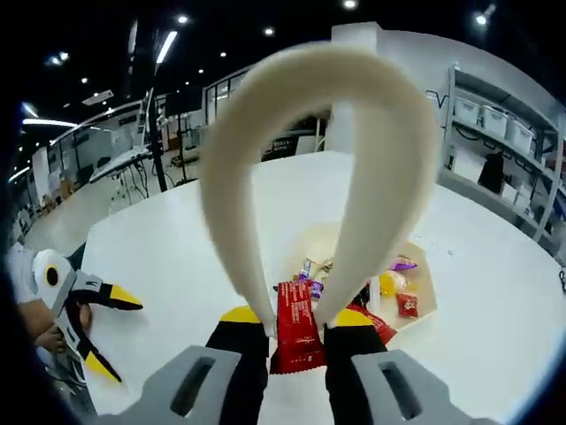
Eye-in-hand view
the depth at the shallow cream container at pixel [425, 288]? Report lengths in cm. The estimated depth of the shallow cream container at pixel [425, 288] from the camera is 19.1 cm.
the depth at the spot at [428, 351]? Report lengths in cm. The estimated depth of the spot at [428, 351] from the camera is 13.7 cm.
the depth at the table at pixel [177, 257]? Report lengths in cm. The estimated depth of the table at pixel [177, 257] from the camera is 26.4 cm.
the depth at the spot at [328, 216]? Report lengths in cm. The estimated depth of the spot at [328, 216] from the camera is 39.4 cm.
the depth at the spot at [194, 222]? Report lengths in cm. The estimated depth of the spot at [194, 222] from the camera is 35.2 cm.
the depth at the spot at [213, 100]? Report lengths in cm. The estimated depth of the spot at [213, 100] from the camera is 433.5 cm.
